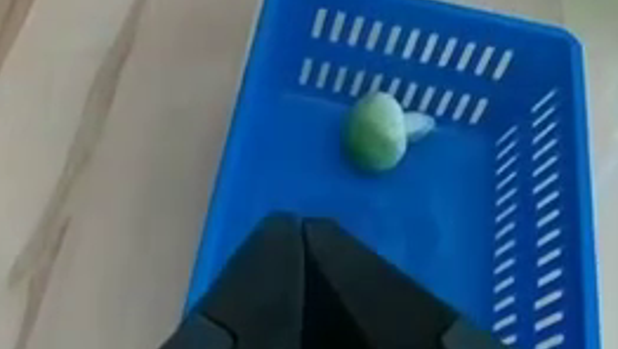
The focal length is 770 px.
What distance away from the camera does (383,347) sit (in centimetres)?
7.2

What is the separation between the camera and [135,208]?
279 millimetres

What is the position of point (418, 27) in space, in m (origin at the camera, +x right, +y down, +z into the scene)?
(0.039, -0.054, 0.284)

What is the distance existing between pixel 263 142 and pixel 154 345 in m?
0.087

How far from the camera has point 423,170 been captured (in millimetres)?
306

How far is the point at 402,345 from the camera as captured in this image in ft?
0.237

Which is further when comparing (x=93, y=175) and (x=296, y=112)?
(x=296, y=112)

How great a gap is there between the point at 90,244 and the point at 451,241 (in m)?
0.132

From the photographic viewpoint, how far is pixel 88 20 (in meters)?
0.317

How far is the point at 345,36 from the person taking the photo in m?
0.289

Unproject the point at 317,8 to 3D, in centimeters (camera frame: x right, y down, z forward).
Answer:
(0.3, -6.1, 28.1)

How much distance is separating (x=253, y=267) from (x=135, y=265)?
0.190m

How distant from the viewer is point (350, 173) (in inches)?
11.80

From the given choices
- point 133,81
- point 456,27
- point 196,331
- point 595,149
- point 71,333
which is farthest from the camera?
point 595,149

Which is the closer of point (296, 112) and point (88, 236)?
point (88, 236)

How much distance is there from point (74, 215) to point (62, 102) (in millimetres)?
50

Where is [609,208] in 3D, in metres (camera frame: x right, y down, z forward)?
(0.118, 0.013, 0.318)

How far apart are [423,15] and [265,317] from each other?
0.723ft

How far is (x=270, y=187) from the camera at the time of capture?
0.290m

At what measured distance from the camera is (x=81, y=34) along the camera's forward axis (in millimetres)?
313

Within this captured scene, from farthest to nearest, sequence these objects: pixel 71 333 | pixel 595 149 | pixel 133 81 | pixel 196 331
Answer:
1. pixel 595 149
2. pixel 133 81
3. pixel 71 333
4. pixel 196 331

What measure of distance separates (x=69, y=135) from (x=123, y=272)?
60 mm

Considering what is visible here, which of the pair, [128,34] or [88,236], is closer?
[88,236]
